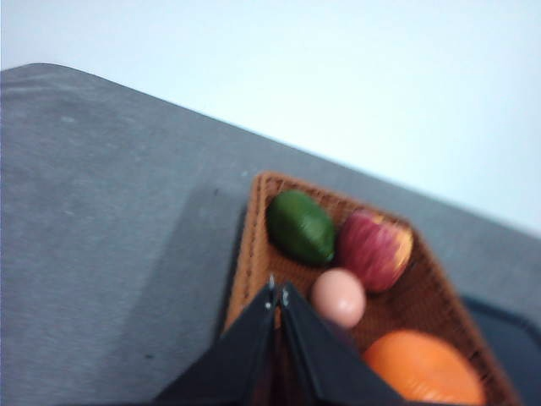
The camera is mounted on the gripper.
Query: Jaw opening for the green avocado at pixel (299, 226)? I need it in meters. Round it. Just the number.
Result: 0.08
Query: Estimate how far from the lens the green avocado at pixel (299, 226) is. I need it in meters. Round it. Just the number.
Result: 0.37
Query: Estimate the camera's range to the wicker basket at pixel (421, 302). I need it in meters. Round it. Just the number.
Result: 0.35
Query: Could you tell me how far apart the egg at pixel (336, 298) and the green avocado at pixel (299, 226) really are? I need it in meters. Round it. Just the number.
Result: 0.09
